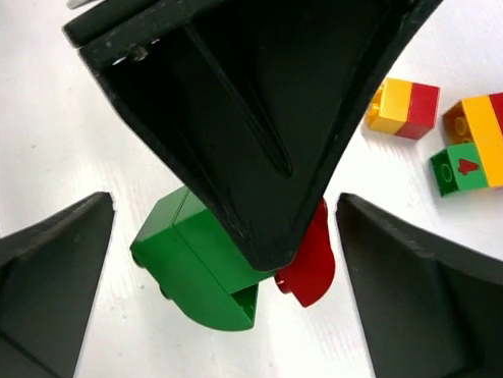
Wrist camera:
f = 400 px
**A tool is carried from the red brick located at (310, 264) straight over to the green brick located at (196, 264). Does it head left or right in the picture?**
Left

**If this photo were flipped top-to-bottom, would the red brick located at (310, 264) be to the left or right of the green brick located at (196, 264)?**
Right

